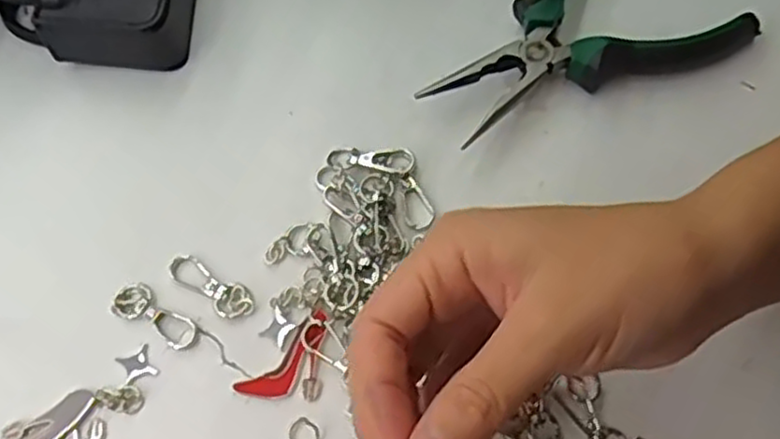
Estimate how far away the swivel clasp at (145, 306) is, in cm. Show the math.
Edges: (115, 294), (196, 340)
Real size ≈ 4.0 cm
Size in the image = √((196 - 115)² + (340 - 294)²) = 93 px
Focal length ≈ 740 px
Depth = focal length · real size / size in the image = 740 · 4.0 / 93 = 31.8 cm
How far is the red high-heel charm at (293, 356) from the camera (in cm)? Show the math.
Edges: (238, 393), (325, 314)
Real size ≈ 4.8 cm
Size in the image = √((325 - 238)² + (393 - 314)²) = 118 px
Depth = focal length · real size / size in the image = 740 · 4.8 / 118 = 30.1 cm
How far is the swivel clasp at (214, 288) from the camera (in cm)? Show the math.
Edges: (169, 264), (252, 312)
Real size ≈ 4.1 cm
Size in the image = √((252 - 169)² + (312 - 264)²) = 96 px
Depth = focal length · real size / size in the image = 740 · 4.1 / 96 = 31.6 cm
